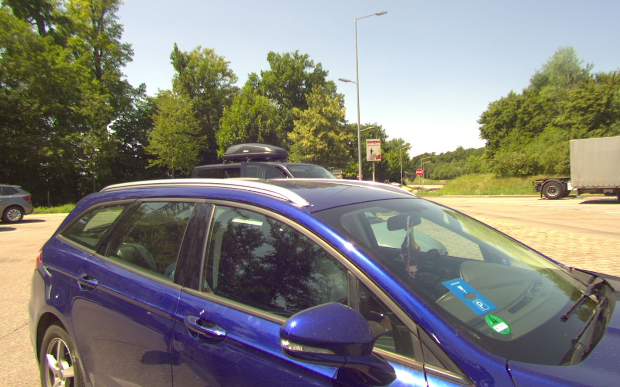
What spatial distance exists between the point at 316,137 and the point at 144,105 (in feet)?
100

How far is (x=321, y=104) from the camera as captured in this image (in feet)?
82.8

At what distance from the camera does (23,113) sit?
2792cm

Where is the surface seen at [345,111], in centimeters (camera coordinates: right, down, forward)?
(213, -477, 2421)

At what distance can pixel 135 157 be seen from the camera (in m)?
40.2

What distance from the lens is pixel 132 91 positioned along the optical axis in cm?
4211

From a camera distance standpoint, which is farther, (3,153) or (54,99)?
(54,99)

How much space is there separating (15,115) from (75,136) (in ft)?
19.4

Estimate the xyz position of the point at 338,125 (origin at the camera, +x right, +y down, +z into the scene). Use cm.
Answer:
(167, -396, 2423)

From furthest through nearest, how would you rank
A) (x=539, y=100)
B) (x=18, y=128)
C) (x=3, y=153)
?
(x=539, y=100), (x=18, y=128), (x=3, y=153)

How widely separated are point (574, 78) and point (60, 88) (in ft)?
154

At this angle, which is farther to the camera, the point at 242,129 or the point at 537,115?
the point at 537,115

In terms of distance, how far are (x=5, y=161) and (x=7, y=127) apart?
273 centimetres

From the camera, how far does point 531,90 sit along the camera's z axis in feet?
188

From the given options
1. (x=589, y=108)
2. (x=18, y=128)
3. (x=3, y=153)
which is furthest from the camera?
(x=589, y=108)

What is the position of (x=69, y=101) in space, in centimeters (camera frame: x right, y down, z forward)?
(-1612, -604, 2659)

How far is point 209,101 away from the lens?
163 ft

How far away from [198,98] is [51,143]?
21435 mm

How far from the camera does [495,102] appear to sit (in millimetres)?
50246

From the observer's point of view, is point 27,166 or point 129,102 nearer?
point 27,166

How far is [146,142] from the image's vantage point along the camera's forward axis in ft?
122

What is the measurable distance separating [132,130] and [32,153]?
18386 mm

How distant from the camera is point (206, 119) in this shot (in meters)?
45.7
